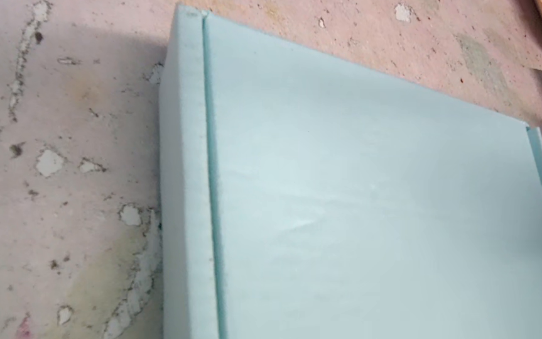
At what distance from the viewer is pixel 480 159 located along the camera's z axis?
16.1 cm

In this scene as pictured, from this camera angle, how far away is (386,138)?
14.4 centimetres

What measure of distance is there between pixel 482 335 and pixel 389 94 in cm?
8.4

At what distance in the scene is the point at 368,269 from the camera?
0.117m

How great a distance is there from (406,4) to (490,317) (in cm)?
18.3

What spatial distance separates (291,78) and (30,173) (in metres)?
0.081

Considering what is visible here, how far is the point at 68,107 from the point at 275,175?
7.3 centimetres

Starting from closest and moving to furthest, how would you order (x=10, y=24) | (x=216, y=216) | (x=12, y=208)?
(x=216, y=216), (x=12, y=208), (x=10, y=24)

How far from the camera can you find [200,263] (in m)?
0.100

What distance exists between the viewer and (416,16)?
0.257 m

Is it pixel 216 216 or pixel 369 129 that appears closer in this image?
pixel 216 216

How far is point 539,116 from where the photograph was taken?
279 mm

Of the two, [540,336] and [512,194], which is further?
[512,194]

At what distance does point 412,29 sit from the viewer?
9.85 inches

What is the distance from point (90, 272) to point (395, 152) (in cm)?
10.2

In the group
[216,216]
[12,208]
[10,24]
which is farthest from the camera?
[10,24]

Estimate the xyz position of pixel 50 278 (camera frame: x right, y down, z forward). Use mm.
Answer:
(-61, 30, 124)

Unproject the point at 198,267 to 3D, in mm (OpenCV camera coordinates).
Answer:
(-17, 22, 100)

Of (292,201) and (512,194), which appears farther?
(512,194)

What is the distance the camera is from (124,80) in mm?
161

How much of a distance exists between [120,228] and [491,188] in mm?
133

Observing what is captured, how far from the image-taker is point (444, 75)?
0.811 feet

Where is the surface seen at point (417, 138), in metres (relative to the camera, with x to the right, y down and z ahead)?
(0.053, -0.009, 0.151)
